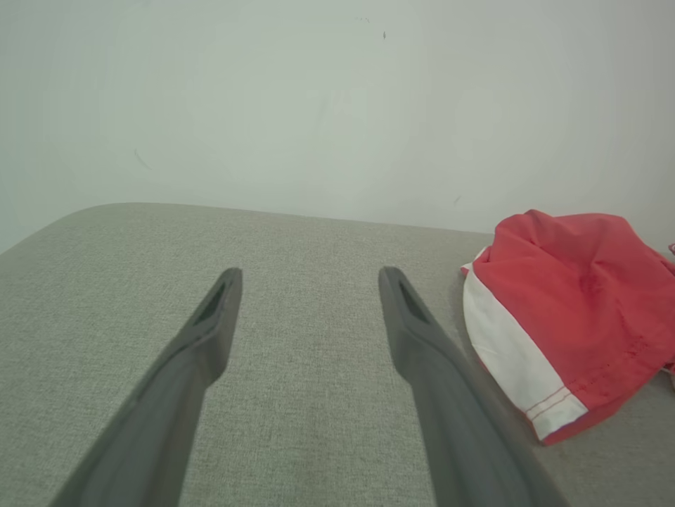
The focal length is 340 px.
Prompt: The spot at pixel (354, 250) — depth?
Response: 15.0 inches

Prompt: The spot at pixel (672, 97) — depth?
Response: 23.7 inches

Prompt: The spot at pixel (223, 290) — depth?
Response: 3.6 inches

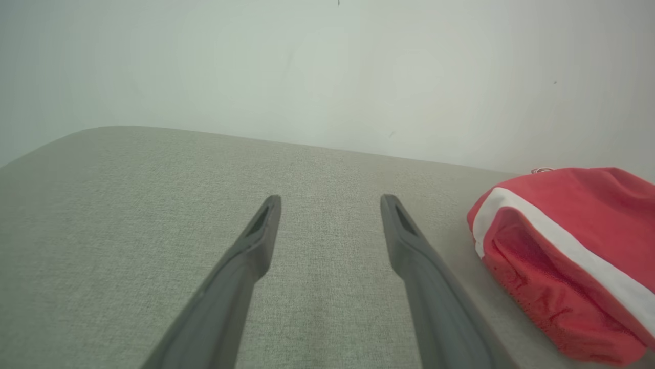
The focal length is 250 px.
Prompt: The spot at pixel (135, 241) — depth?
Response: 8.0 inches

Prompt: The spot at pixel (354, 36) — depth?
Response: 20.0 inches

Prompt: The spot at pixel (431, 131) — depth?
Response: 24.8 inches

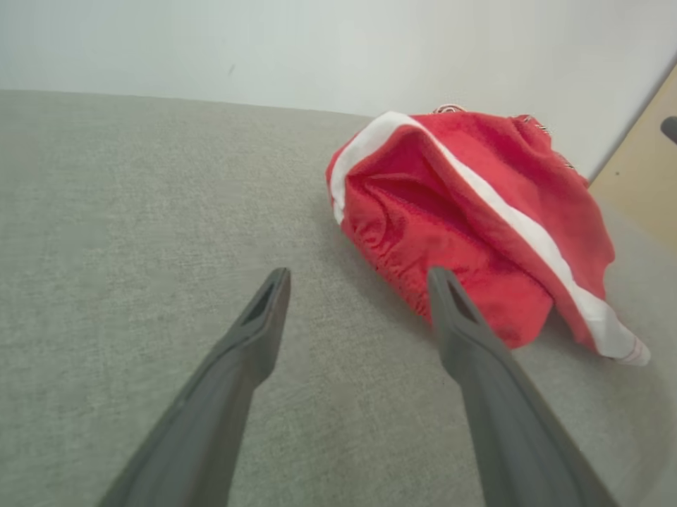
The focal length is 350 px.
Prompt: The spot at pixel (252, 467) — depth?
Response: 4.9 inches

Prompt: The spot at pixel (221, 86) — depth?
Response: 21.0 inches

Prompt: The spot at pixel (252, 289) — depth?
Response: 7.0 inches

